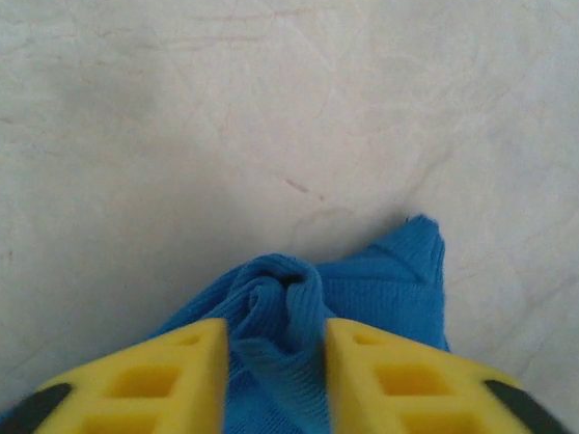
[request] Distance, please: fingertips to the ribbed blue cloth @ column 277, row 298. Report lengths in millimeters.
[reply] Around 11 mm.
